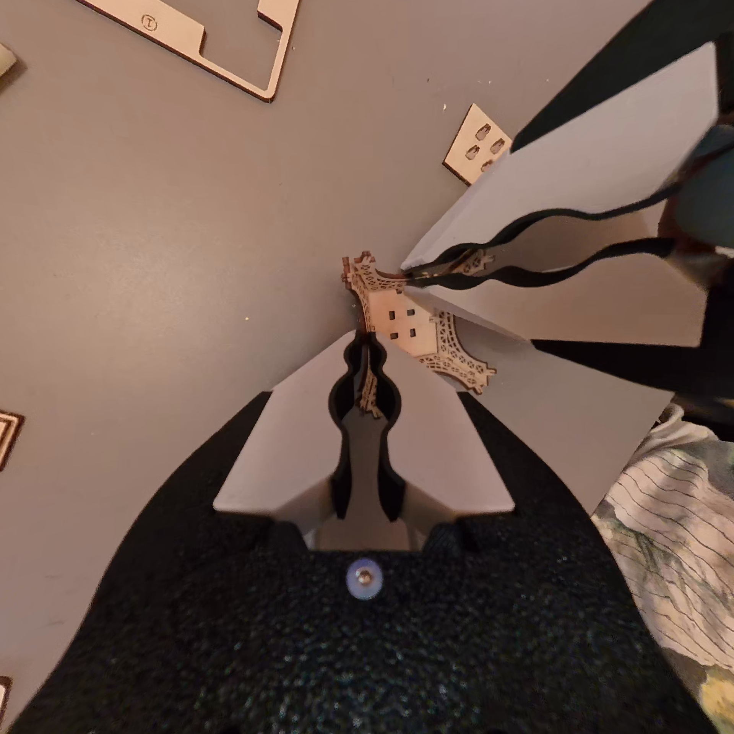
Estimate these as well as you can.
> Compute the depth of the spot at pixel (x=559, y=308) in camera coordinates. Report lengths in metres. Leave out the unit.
0.096
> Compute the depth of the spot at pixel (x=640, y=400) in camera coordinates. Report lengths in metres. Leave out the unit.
0.238
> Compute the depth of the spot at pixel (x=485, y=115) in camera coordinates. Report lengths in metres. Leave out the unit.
0.157
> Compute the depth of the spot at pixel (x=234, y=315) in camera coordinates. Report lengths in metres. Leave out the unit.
0.140
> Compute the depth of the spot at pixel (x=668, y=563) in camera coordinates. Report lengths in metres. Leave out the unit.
0.233
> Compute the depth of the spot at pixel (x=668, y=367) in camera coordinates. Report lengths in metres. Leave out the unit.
0.083
